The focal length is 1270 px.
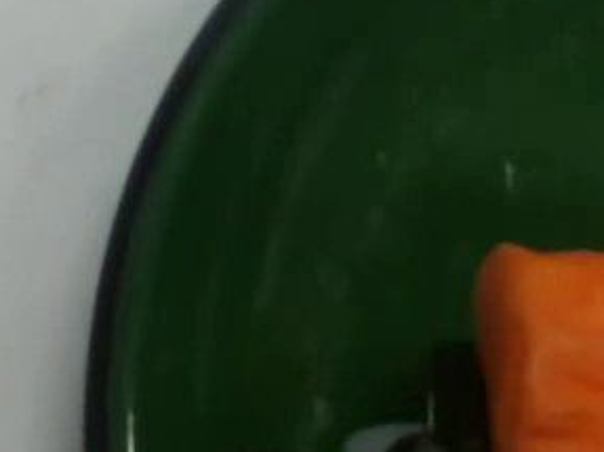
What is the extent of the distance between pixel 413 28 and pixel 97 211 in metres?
0.07

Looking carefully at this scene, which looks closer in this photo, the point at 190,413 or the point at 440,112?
the point at 190,413

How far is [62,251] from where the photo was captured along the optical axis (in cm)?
23.2

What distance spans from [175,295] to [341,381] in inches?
1.28

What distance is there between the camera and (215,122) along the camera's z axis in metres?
0.21

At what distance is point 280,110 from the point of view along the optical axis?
0.709 ft

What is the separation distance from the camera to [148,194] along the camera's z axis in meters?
0.21

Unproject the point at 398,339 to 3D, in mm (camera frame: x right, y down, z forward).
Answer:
(16, 19, 217)

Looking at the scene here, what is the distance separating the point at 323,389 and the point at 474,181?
0.148ft

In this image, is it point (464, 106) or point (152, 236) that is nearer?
point (152, 236)

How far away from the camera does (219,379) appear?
208 mm

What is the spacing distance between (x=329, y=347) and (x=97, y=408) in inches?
1.60

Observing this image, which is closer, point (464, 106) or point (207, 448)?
point (207, 448)

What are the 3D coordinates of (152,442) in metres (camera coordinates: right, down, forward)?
(-0.022, 0.033, 0.199)

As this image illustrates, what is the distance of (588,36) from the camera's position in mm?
226

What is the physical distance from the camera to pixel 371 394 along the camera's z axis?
0.21m

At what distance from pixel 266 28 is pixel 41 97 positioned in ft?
0.17

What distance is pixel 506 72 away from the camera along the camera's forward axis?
0.738ft

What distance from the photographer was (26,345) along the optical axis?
228mm

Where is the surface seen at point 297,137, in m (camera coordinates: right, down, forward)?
(-0.001, -0.015, 0.218)

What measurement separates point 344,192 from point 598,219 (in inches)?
1.77
